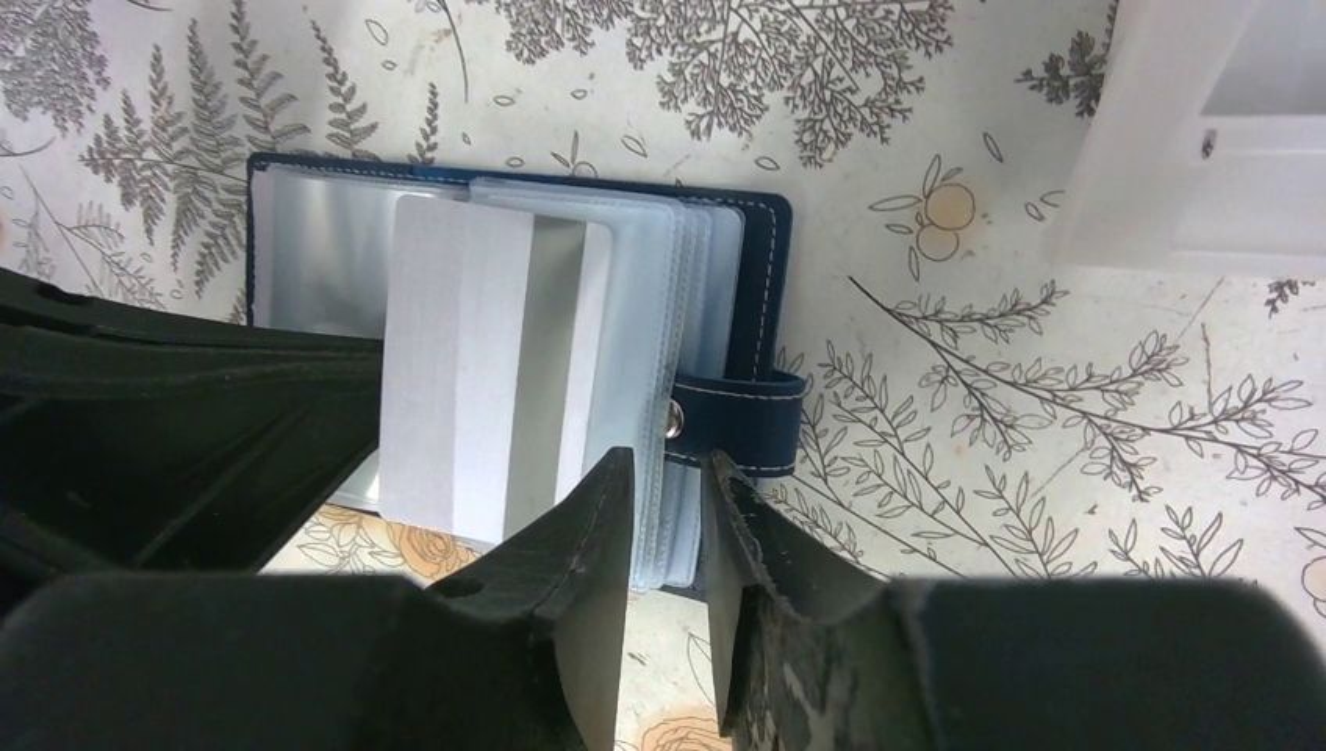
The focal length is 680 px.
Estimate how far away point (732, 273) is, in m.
0.156
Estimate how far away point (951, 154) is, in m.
0.141
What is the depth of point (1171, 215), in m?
0.097
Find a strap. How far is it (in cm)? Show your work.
Location: (738, 415)
Opposite edges: (680, 411), (798, 429)
Size in pixels = √((798 − 680)² + (429 − 411)²) = 119 px
Real size ≈ 2.7 cm
Distance from the camera = focal length × real size / size in pixels = 680 × 2.7 / 119 = 15.4 cm
